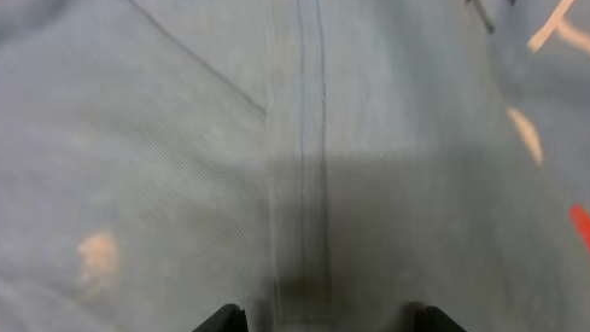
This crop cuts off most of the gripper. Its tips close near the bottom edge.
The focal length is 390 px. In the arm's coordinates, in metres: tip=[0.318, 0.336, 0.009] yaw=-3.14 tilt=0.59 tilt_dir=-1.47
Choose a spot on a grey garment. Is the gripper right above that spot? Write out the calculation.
Grey garment: at (316, 190)
Where the gripper would land: (330, 316)
Error right in the picture: about -0.005 m
Error up in the picture: about 0.035 m
Picture right, in the arm's axes = (cos(yaw), sin(yaw)) = (cos(-3.14), sin(-3.14)) = (-1.000, -0.002)
Picture up, in the arm's axes = (-sin(yaw), cos(yaw)) = (0.002, -1.000)
Move = error right * picture right + error up * picture up = -0.005 * (-1.000, -0.002) + 0.035 * (0.002, -1.000) = (0.005, -0.035) m
Target = tip + move = (0.318, 0.336) + (0.005, -0.035) = (0.323, 0.301) m
Distance to move = sqrt(0.005^2 + (-0.035)^2) = 0.035 m
Lined up (within 0.02 m)? 0.035 >= 0.02, so no
